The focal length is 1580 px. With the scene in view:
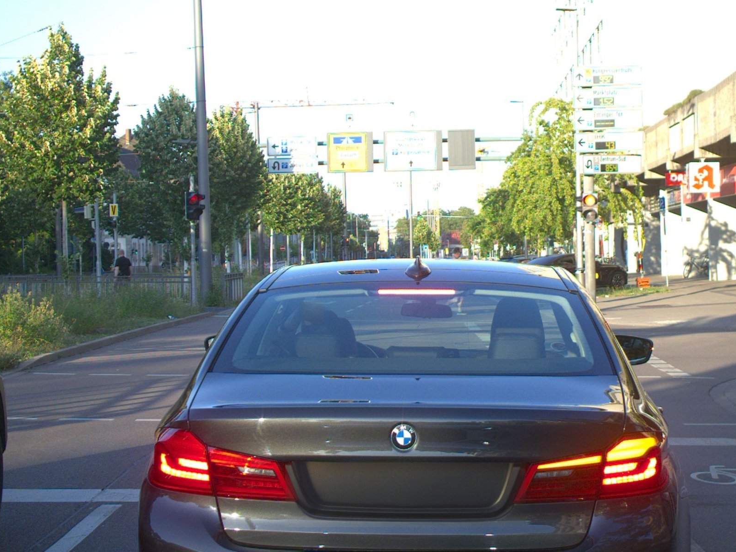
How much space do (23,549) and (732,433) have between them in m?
7.15

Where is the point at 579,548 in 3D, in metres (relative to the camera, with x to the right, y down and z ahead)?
(0.61, 0.78, 4.55)

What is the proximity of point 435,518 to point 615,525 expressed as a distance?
0.52 meters

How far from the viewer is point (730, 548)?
8.07 meters

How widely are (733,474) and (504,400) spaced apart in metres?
6.59

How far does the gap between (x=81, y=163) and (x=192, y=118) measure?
17663 millimetres

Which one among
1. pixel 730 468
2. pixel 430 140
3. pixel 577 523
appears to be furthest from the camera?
pixel 430 140

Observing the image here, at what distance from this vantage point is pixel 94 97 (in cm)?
3469

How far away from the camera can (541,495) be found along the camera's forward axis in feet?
15.0

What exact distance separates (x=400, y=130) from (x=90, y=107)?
41.1 meters

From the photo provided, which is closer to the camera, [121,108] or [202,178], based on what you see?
[121,108]

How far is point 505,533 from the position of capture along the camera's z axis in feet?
14.7

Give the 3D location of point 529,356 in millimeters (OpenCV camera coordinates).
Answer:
(536, 264, 5229)

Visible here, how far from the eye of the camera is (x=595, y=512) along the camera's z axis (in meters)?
4.60

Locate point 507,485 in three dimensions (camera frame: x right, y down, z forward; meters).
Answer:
(0.40, 0.59, 4.51)

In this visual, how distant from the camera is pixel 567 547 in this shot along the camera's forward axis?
4566 millimetres

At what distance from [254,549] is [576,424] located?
1008mm

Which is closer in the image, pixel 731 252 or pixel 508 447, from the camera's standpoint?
pixel 508 447

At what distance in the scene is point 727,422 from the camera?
46.6 ft

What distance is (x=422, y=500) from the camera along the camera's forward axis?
4545 millimetres

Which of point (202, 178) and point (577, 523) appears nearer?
point (577, 523)

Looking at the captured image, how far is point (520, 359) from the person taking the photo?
460 cm

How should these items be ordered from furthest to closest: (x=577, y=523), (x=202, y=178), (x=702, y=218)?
(x=702, y=218)
(x=202, y=178)
(x=577, y=523)
